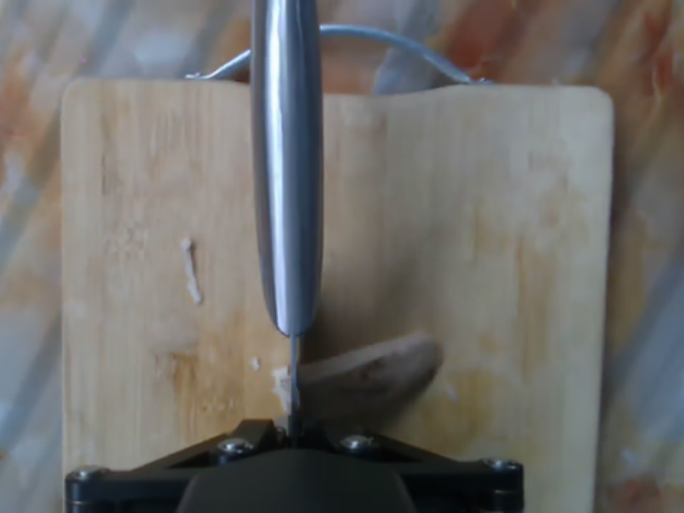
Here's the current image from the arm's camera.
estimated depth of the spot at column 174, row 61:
279 millimeters.
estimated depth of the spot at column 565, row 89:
280 millimeters.
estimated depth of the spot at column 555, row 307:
285 millimeters.
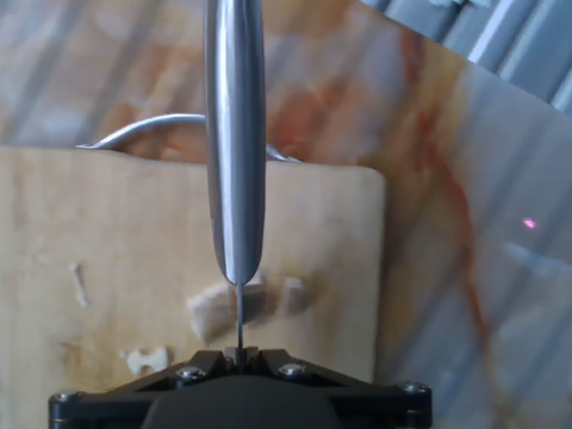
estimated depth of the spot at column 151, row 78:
318 millimeters.
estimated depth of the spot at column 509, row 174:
342 millimeters.
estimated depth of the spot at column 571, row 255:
351 millimeters.
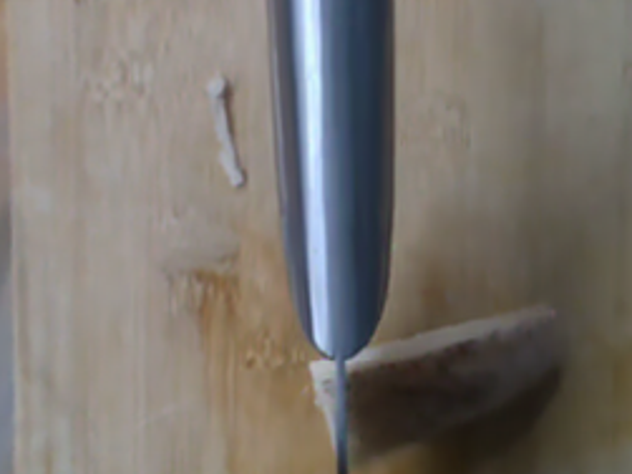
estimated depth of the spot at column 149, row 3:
288 millimeters.
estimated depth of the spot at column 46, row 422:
302 millimeters.
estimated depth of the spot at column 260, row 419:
302 millimeters.
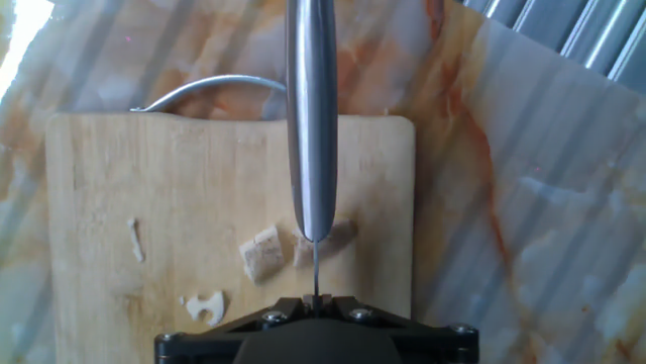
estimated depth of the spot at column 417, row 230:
321 millimeters.
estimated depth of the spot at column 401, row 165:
297 millimeters.
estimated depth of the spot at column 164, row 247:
294 millimeters.
